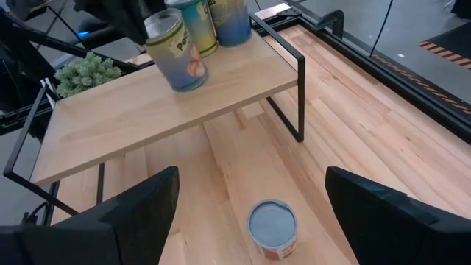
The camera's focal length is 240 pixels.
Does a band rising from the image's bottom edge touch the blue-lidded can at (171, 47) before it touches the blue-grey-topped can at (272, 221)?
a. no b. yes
a. no

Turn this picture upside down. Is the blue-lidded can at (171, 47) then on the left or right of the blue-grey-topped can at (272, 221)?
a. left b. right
b. right

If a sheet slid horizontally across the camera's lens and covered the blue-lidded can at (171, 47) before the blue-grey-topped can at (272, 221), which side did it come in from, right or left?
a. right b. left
b. left

